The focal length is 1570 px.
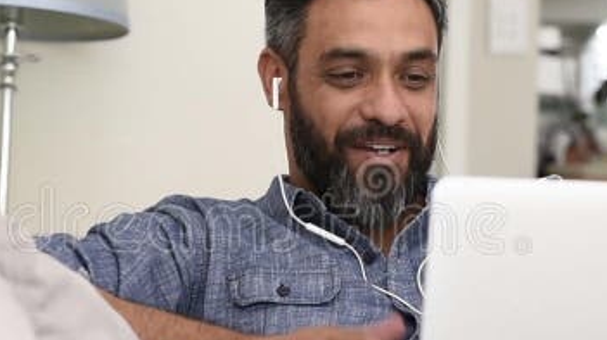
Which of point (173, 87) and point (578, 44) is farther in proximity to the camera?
point (578, 44)

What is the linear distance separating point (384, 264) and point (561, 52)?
11.4 ft

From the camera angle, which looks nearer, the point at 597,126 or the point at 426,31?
the point at 426,31

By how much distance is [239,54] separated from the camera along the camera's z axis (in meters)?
2.83

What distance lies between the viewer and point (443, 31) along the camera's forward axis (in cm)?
214

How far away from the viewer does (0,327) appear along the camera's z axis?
89 centimetres

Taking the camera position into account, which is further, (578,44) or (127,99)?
(578,44)

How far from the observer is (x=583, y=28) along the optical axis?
18.6 feet

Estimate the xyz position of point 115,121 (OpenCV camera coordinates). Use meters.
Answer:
(-0.34, -0.09, 2.83)

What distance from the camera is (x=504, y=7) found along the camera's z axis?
3.99 metres

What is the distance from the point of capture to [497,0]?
3.99 m

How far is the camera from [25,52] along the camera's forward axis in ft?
9.26

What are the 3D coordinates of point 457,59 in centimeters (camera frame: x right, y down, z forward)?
(36, -26, 370)

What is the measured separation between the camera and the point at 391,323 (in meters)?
1.31

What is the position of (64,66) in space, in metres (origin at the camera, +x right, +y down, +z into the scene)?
(-0.43, -0.19, 2.83)

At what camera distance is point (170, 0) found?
9.32 feet

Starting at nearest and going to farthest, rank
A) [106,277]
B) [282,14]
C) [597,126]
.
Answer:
1. [106,277]
2. [282,14]
3. [597,126]

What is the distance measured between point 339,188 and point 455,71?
1770mm

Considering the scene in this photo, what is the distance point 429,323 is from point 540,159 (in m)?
3.82

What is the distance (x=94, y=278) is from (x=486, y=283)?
68cm

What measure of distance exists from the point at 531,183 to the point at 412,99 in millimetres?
804

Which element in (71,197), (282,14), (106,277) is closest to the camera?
(106,277)

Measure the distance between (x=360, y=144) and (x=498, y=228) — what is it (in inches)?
30.2
